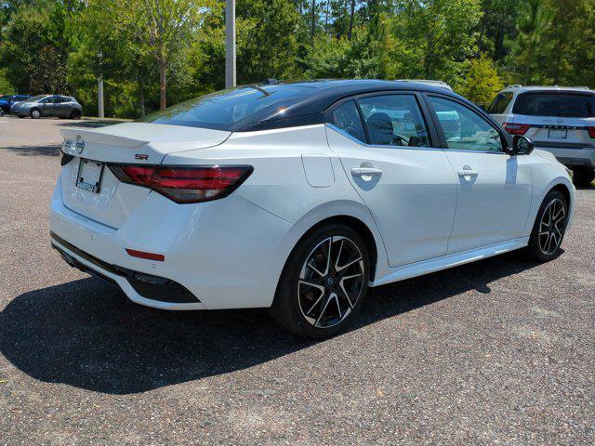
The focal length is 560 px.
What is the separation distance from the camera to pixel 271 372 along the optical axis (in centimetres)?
316

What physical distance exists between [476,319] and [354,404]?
1.55 metres

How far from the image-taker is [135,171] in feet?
9.91

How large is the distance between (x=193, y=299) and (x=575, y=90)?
9.47m

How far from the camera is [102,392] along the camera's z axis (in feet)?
9.41

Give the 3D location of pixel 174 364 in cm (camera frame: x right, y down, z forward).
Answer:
(-70, 81, 321)

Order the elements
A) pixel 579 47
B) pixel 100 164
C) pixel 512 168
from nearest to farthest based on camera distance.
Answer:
pixel 100 164
pixel 512 168
pixel 579 47

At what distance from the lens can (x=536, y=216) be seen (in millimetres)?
5203

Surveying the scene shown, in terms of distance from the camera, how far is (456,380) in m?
3.12

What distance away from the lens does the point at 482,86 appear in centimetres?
3092

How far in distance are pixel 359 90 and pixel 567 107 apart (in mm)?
7890

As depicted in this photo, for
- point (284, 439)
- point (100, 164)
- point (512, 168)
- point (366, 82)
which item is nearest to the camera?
point (284, 439)

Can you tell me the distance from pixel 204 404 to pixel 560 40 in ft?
123

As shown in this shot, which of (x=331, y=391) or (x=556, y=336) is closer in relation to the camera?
(x=331, y=391)

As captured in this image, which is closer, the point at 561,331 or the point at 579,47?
the point at 561,331

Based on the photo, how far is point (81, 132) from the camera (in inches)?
137

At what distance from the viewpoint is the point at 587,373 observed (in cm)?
325

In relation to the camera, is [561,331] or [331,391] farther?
[561,331]

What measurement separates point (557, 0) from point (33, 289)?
37466 millimetres

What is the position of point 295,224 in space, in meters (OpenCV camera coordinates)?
(-0.01, 0.01, 3.18)

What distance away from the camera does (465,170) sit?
168 inches

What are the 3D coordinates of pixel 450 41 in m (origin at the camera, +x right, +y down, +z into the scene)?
(6.22, -7.39, 22.91)

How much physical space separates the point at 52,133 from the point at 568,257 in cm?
2115
